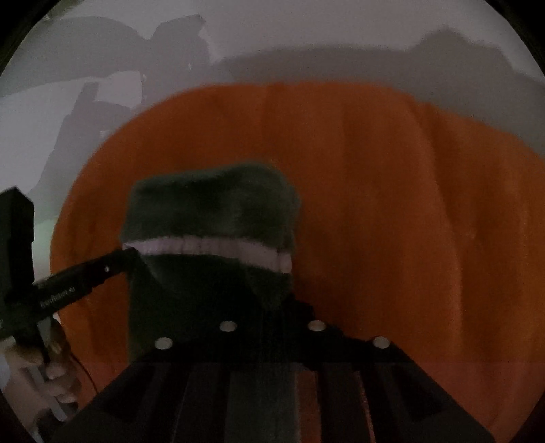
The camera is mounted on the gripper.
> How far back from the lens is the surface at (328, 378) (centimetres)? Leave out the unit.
6.5
